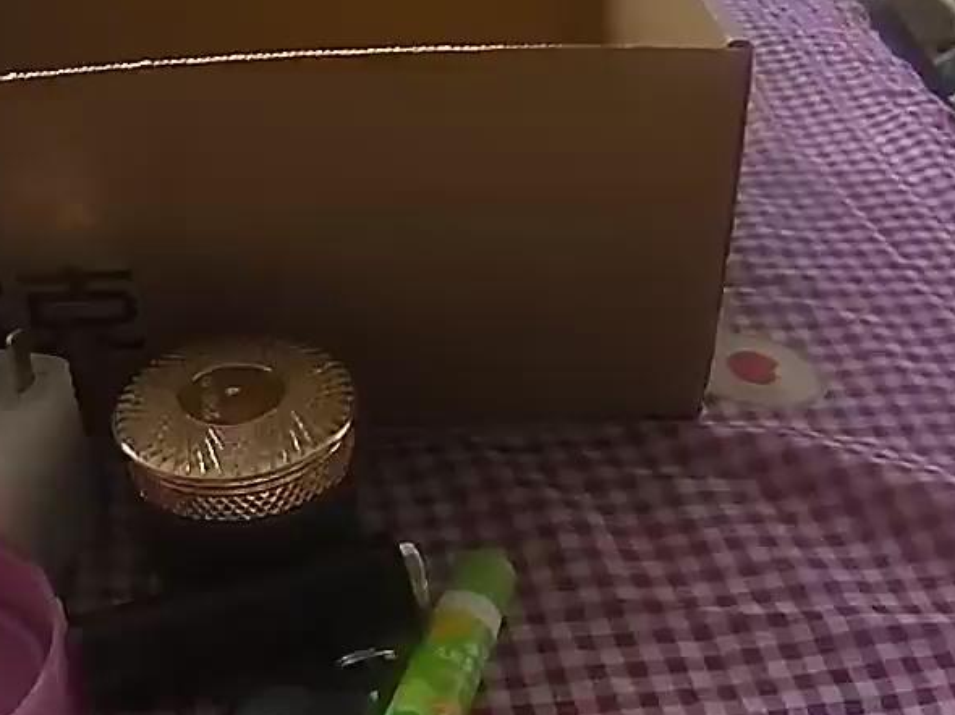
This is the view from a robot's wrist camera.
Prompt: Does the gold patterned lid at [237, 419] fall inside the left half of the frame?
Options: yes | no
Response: yes

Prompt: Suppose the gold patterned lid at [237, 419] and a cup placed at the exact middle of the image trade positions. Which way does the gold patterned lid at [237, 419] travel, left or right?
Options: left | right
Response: right

